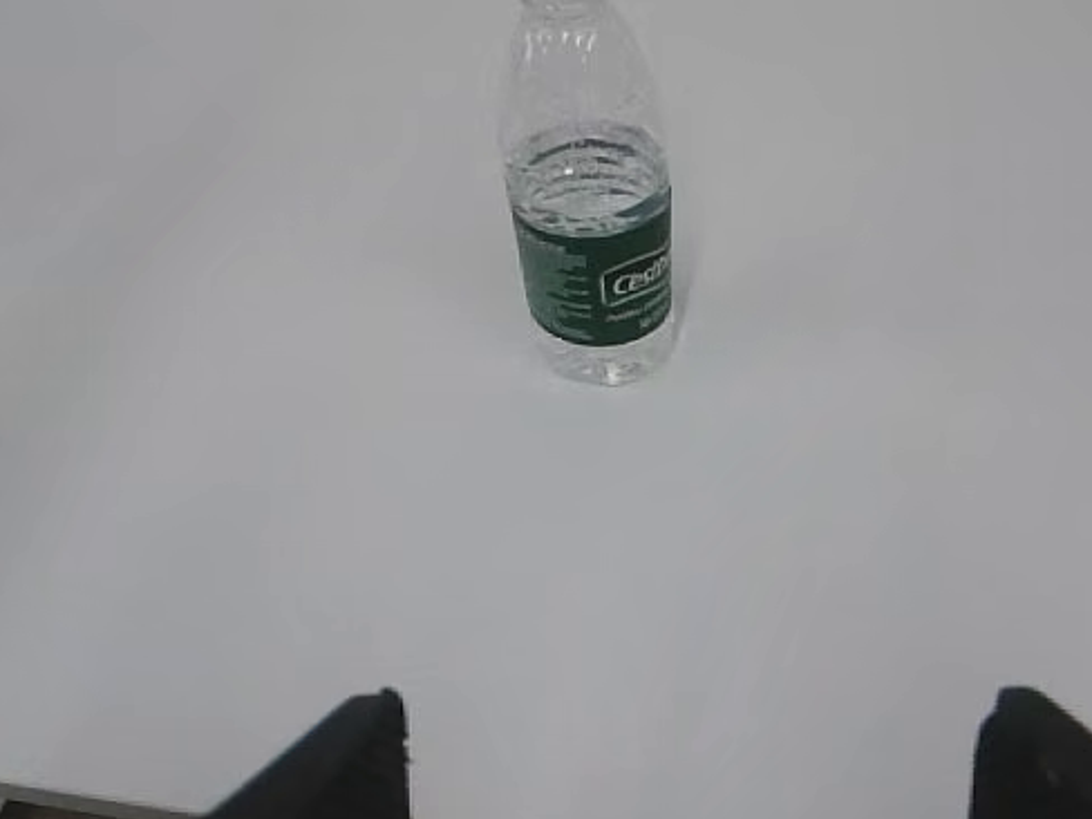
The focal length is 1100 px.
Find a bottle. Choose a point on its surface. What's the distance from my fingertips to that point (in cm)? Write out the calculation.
Where the fingertips would meet: pixel (683, 728), depth ≈ 12.1 cm
Bottle: pixel (589, 202), depth ≈ 38.9 cm
Ahead = object depth - fingertip depth = 38.9 - 12.1 = 26.8 cm
Right of the fingertips ≈ -3.6 cm
Down from the fingertips ≈ -13.0 cm
Straight-line distance = √(ahead² + right² + down²) = √(26.8² + (-3.6)² + (-13.0)²) = 30.0 cm
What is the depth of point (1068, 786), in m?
0.094
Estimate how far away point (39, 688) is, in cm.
37.6
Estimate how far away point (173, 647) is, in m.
0.385
